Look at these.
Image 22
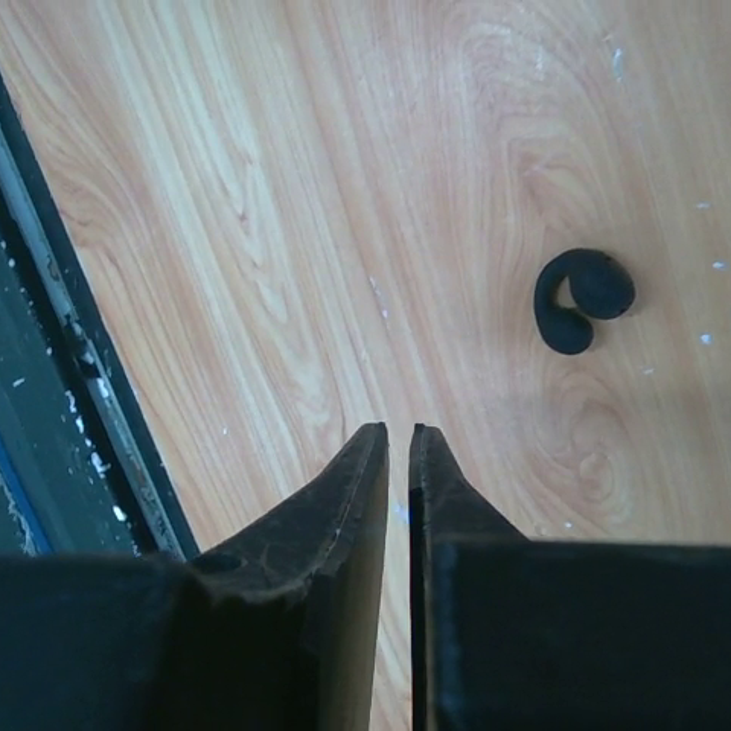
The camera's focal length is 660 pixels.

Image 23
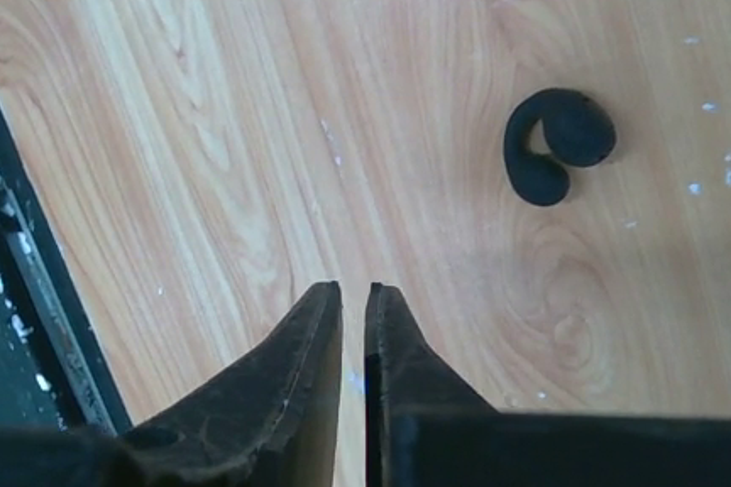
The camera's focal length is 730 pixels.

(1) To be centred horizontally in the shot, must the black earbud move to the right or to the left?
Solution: left
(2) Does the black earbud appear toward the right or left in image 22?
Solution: right
